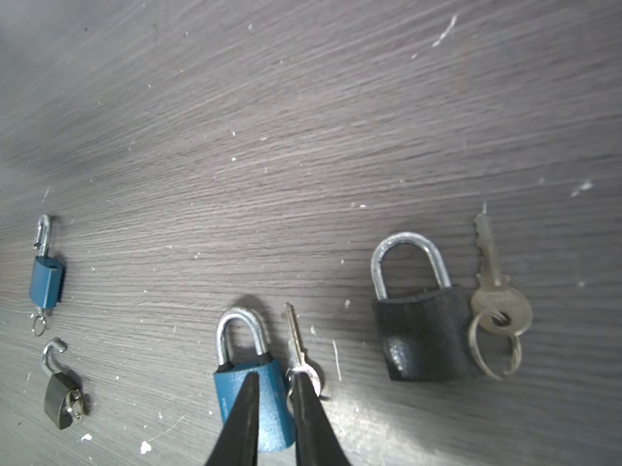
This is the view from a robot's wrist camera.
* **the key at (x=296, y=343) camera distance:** 5.0 in
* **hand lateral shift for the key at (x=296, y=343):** 0.4 in to the right
